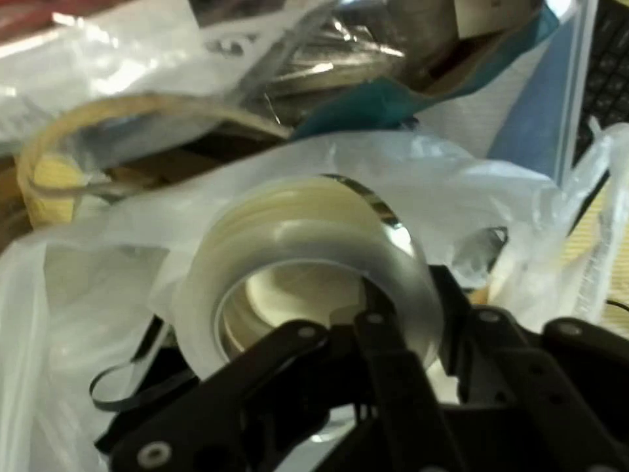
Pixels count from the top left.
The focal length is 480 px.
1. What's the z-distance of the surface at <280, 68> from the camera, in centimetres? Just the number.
26.4
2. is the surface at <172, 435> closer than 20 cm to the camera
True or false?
True.
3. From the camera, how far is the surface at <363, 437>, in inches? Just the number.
3.5
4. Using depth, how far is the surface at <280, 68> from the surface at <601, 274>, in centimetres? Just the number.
22.9
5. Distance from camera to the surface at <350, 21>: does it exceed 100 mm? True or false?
True.
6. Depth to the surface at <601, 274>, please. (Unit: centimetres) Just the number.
29.5
